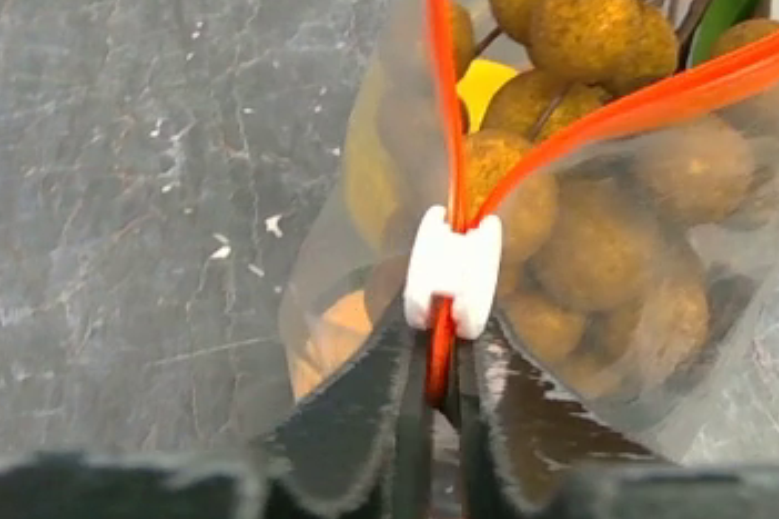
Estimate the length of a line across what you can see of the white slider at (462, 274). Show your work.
Physical size ≈ 1.1 cm
Opposite edges: (410, 266), (495, 279)
Size in pixels = sqrt((495 - 410)^2 + (279 - 266)^2) = 86 px
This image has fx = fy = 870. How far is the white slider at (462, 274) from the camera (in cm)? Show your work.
Depth = focal length * physical size / size in pixels = 870 * 1.1 / 86 = 11.1 cm
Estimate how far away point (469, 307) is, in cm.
11.3
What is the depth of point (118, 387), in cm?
33.5
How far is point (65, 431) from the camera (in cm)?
32.5
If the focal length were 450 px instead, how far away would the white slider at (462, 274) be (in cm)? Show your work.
Depth = focal length * physical size / size in pixels = 450 * 1.1 / 86 = 5.8 cm
